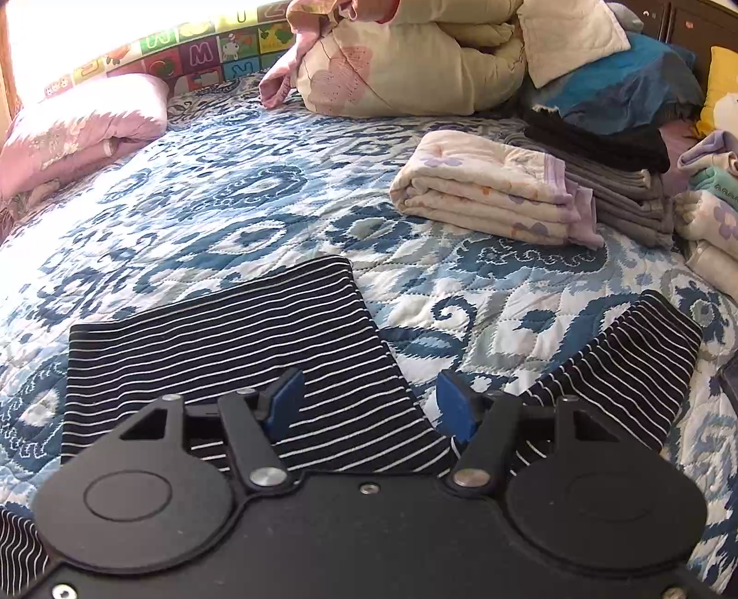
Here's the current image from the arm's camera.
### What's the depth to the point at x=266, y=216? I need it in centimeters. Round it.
41

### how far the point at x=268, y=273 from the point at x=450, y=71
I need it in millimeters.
571

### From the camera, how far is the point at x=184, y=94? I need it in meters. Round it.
1.16

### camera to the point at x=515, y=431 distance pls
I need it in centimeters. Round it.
8

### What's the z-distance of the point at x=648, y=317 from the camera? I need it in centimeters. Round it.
25

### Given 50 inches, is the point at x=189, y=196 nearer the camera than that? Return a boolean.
True

